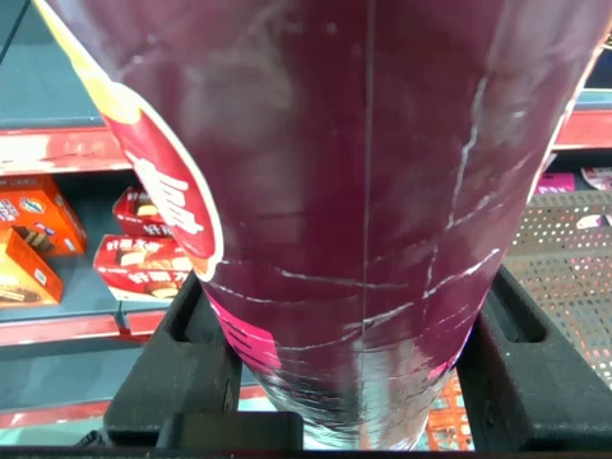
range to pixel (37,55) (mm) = 406
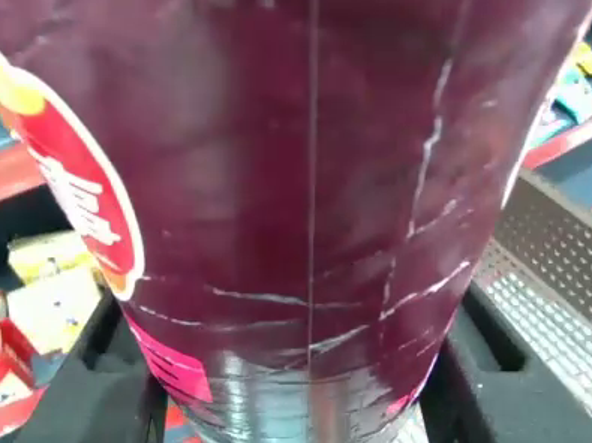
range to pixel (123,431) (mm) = 71
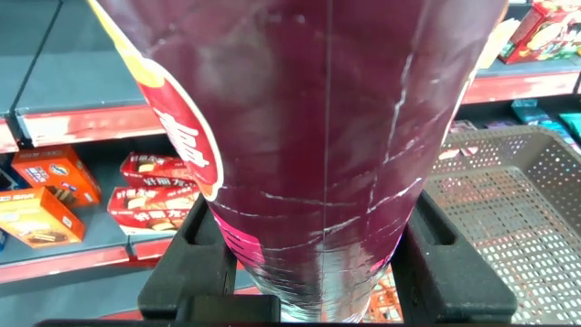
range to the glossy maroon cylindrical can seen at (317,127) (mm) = 47
